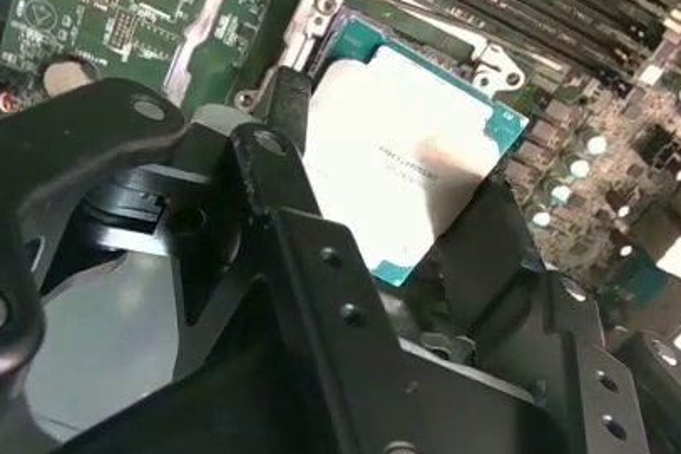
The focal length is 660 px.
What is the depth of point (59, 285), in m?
0.095
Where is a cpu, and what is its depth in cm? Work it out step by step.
Pixel: (404, 151)
Edge pixels: (308, 111), (464, 205)
Size in pixels = √((464 - 308)² + (205 - 111)²) = 182 px
Physical size ≈ 4.2 cm
Depth = focal length × physical size / size in pixels = 660 × 4.2 / 182 = 15.2 cm
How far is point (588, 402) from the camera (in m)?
0.087
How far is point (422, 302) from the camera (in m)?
0.330
